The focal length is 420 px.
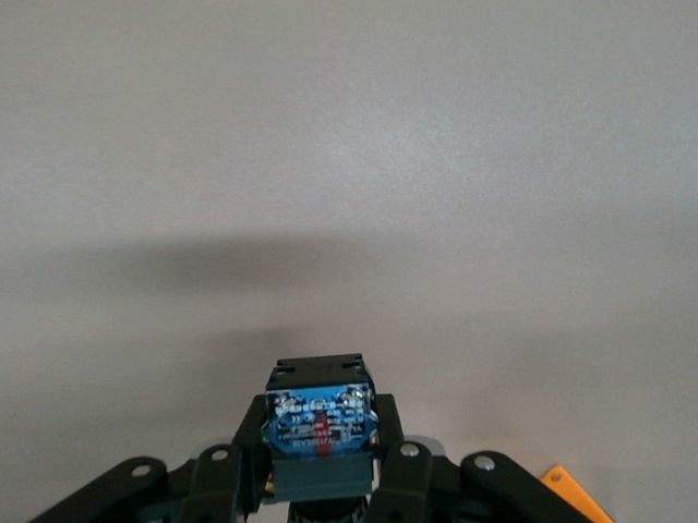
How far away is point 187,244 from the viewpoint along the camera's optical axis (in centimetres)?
23.6

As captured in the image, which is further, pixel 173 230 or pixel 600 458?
pixel 600 458

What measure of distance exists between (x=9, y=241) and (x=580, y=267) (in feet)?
1.068

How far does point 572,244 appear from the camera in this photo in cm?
24.8

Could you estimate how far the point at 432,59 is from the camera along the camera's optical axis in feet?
0.751

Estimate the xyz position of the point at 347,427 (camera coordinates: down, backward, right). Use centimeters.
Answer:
(5.4, -13.8, -0.1)

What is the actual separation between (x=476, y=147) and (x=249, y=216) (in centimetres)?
13.3

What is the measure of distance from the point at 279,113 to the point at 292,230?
6.4cm

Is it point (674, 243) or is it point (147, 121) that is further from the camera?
point (674, 243)

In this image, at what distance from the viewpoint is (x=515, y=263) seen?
247mm

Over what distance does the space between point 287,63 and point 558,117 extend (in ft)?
0.505

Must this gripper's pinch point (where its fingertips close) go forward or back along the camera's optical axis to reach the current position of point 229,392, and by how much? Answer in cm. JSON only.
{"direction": "forward", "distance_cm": 8.5}

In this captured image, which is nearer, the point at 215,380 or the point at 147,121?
the point at 147,121

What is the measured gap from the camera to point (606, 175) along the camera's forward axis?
0.243m

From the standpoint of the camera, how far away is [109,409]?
0.808ft

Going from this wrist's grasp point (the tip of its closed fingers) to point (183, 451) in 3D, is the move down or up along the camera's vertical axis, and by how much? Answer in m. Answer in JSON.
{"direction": "down", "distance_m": 0.054}

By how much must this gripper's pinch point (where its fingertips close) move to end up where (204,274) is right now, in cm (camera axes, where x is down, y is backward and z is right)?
(-5.4, -7.5, -7.2)

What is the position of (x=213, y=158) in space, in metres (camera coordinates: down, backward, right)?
(-0.057, -0.230, -0.076)

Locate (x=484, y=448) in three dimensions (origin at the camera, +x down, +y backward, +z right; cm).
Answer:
(11.6, -26.3, 8.3)

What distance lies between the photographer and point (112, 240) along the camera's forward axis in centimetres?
23.3

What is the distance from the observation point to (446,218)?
0.242m

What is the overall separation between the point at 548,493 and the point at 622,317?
0.200m

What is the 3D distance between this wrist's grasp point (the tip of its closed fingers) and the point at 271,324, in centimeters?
9.2

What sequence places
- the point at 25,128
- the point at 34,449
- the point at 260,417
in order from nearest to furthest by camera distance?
the point at 260,417
the point at 25,128
the point at 34,449

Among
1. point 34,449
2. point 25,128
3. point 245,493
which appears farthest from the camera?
point 34,449

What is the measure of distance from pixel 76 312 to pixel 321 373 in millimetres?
170

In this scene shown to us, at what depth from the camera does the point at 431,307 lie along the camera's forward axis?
248 mm
